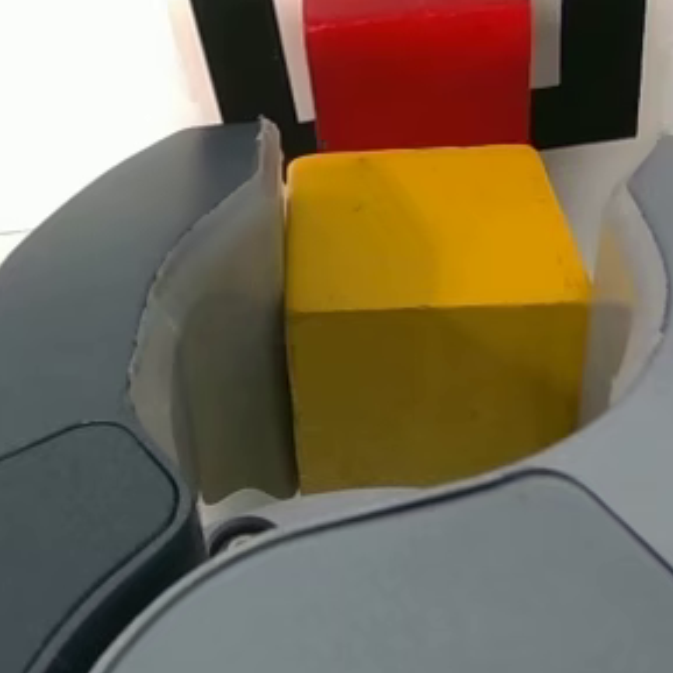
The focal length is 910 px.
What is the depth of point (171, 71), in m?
0.208
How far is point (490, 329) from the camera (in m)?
0.111
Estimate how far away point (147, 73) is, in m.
0.209
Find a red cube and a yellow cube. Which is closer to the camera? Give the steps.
Red cube: pixel (420, 29), depth ≈ 15.8 cm
Yellow cube: pixel (431, 313), depth ≈ 11.1 cm
Depths: 11.1 < 15.8
Closer to the camera: yellow cube
